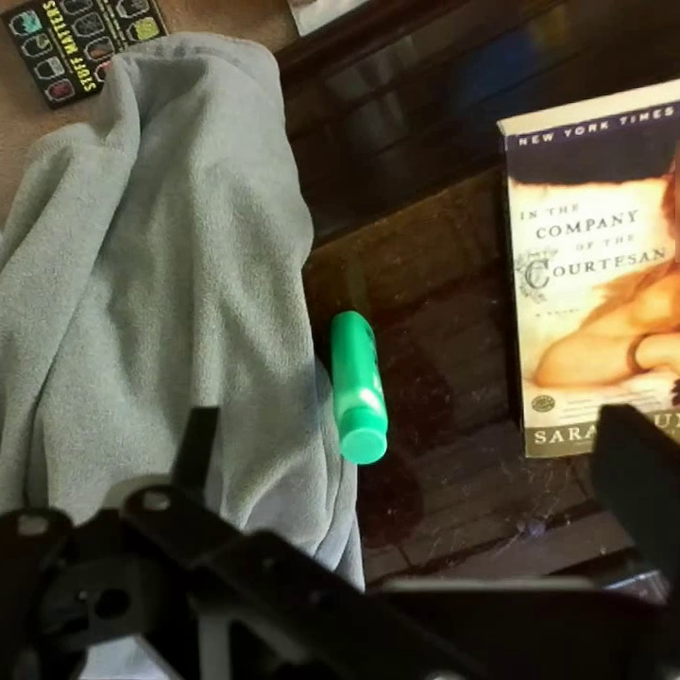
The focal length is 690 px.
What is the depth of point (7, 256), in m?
0.382
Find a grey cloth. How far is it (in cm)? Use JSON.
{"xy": [183, 283], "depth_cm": 37.7}
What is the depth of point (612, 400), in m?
0.392
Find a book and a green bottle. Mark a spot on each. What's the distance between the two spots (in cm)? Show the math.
Book: pixel (645, 273), depth ≈ 34.9 cm
Green bottle: pixel (357, 377), depth ≈ 34.2 cm
Offset in the image plane ≈ 15.5 cm
Depth offset = 34.9 − 34.2 = 0.7 cm
Straight-line distance = √(offset in the image plane² + depth offset²) = √(15.5² + 0.7²) = 15.5 cm
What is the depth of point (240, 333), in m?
0.365
